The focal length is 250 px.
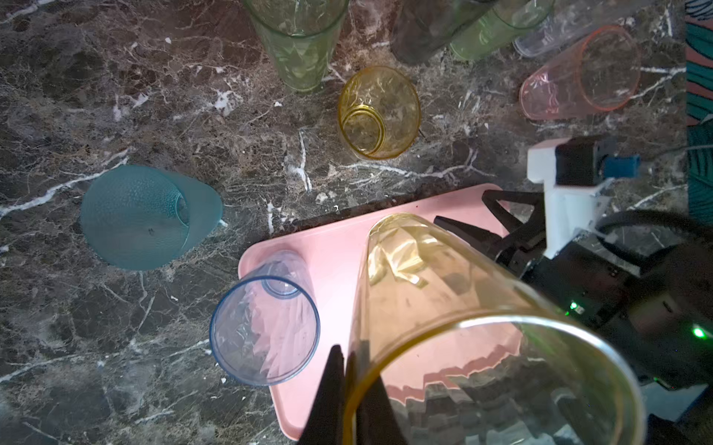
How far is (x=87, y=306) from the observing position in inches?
11.95

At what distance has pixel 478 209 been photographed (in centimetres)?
36.4

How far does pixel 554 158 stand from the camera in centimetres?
19.5

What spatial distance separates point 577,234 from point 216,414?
462 mm

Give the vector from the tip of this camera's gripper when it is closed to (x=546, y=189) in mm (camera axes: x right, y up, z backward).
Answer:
(162, 70, -110)

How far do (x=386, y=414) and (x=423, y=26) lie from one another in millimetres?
299

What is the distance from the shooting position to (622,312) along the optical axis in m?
0.184

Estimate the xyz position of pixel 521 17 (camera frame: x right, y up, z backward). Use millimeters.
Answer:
(180, 192, -260)

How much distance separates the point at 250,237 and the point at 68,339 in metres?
0.244

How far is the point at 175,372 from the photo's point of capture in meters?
0.326

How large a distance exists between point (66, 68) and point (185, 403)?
40.2 centimetres

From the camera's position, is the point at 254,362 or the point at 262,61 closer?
the point at 254,362

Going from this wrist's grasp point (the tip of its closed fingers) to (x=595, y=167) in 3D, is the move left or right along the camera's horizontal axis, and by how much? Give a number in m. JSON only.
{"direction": "right", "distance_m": 0.177}

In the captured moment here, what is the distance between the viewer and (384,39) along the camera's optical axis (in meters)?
0.328

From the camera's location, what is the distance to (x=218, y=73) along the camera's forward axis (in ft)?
0.989

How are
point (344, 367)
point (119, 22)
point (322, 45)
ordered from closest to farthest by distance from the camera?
point (344, 367), point (322, 45), point (119, 22)

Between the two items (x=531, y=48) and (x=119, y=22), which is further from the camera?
(x=531, y=48)

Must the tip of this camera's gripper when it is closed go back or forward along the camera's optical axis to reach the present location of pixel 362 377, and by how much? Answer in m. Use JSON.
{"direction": "back", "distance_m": 0.025}

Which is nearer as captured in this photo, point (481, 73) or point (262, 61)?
point (262, 61)

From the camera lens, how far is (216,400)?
13.26 inches

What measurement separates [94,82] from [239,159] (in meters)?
0.173

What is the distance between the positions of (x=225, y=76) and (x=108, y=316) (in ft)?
1.018

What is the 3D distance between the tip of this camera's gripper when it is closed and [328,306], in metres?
0.260

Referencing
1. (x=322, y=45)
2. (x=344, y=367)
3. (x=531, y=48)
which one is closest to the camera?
(x=344, y=367)

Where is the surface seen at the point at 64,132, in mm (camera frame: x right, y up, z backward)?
(-323, 88, -284)

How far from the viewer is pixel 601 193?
0.675 feet

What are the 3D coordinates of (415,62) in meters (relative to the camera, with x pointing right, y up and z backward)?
(0.087, 0.186, -0.326)
